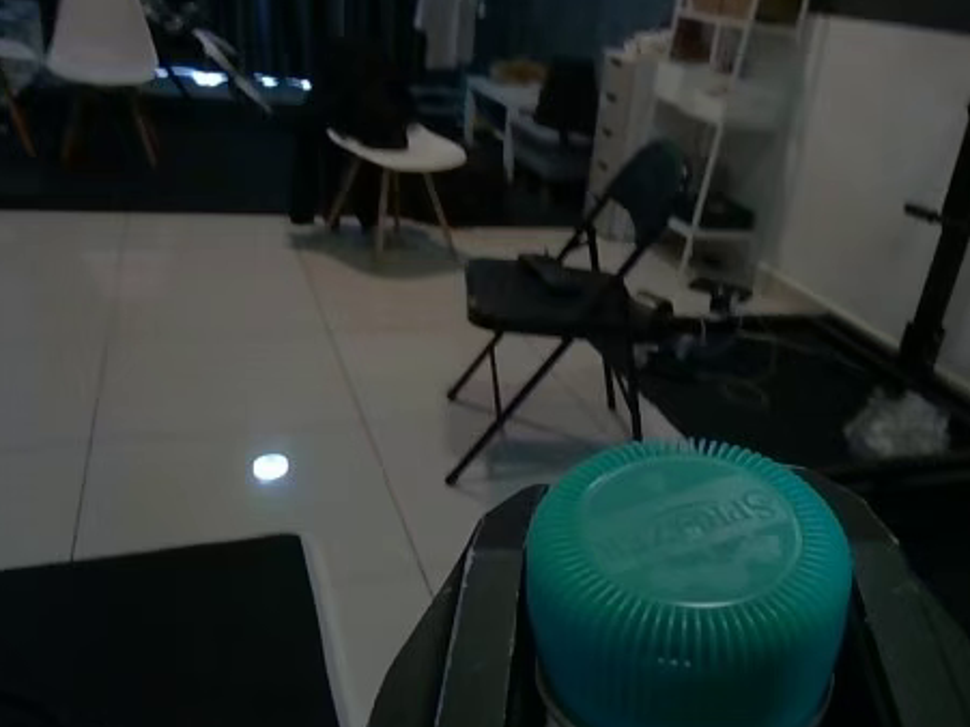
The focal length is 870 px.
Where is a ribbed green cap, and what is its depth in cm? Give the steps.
Pixel: (687, 566)
Endpoints: (530, 607), (846, 607)
Size in pixels = 846 − 530 = 316 px
Actual size ≈ 2.5 cm
Distance = focal length × actual size ÷ size in pixels = 870 × 2.5 ÷ 316 = 6.9 cm
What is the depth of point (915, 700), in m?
0.065
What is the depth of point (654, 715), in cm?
6.5
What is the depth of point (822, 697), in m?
0.070
